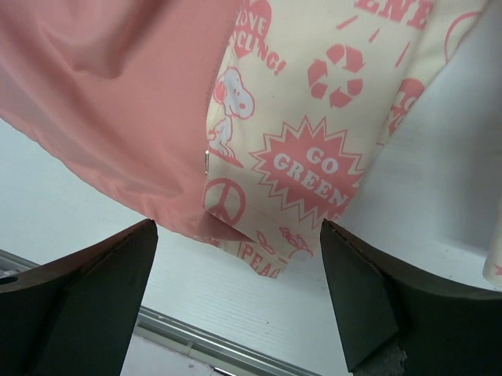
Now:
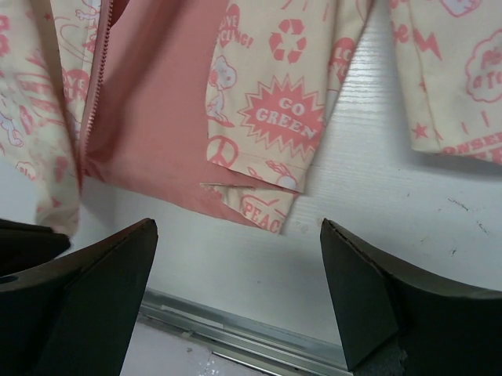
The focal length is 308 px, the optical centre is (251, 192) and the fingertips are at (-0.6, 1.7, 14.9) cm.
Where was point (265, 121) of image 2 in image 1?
[285, 171]
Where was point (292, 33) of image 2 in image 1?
[345, 67]
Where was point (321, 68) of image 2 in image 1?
[374, 127]
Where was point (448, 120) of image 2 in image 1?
out of view
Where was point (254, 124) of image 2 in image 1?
[269, 172]
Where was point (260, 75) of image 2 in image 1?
[286, 113]
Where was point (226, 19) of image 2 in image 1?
[248, 15]
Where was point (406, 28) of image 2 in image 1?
out of view
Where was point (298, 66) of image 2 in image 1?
[342, 114]
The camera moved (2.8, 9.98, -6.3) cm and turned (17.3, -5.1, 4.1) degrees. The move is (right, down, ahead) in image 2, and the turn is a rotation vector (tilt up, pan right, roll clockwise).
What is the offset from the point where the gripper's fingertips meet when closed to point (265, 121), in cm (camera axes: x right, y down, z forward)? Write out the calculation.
In image 1: (285, 171)
Lens distortion: small
With the camera's turn undone = (285, 171) rotated by (-17.3, 5.1, -4.1) degrees = (316, 262)
Parallax in y = 262 − 121 = 141 px
Pixels from centre = 262 − 192 = 70 px
Depth = (focal length × move down − pixels from centre × move ahead) / parallax = (308 × 9.98 − 70 × (-6.3)) / 141 = (3073.84 − (-441)) / 141 = 3514.84 / 141 = 24.9 cm
Right of the camera = (x − centre x) × depth / focal length = (265 − 251) × 24.9 / 308 = 1.1 cm
Down from the camera = (y − centre y) × depth / focal length = (121 − 192) × 24.9 / 308 = -5.7 cm
Offset = (right, down, depth) − fingertips = (1.1, -5.7, 24.9) − (-0.6, 1.7, 14.9) = (1.7, -7.4, 10.0) cm
Between the fingers? no
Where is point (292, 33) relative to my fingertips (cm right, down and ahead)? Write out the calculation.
In image 1: (345, 67)
Lens distortion: small
With the camera's turn undone = (345, 67) rotated by (-17.3, 5.1, -4.1) degrees = (362, 157)
Parallax in y = 157 − 33 = 124 px
Pixels from centre = 157 − 192 = -35 px
Depth = (focal length × move down − pixels from centre × move ahead) / parallax = (308 × 9.98 − (-35) × (-6.3)) / 124 = (3073.84 − 220.5) / 124 = 2853.34 / 124 = 23.0 cm
Right of the camera = (x − centre x) × depth / focal length = (292 − 251) × 23.0 / 308 = 3.1 cm
Down from the camera = (y − centre y) × depth / focal length = (33 − 192) × 23.0 / 308 = -11.9 cm
Offset = (right, down, depth) − fingertips = (3.1, -11.9, 23.0) − (-0.6, 1.7, 14.9) = (3.7, -13.6, 8.1) cm
Between the fingers? no
